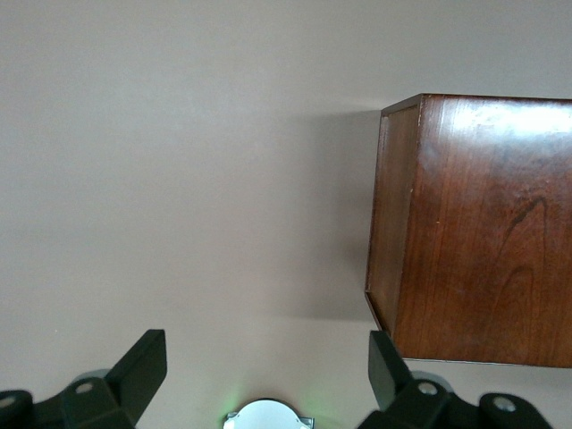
Could you work out the full three-part move from my fingertips to the box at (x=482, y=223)?
Right 24.9 centimetres, up 3.2 centimetres, forward 26.6 centimetres.
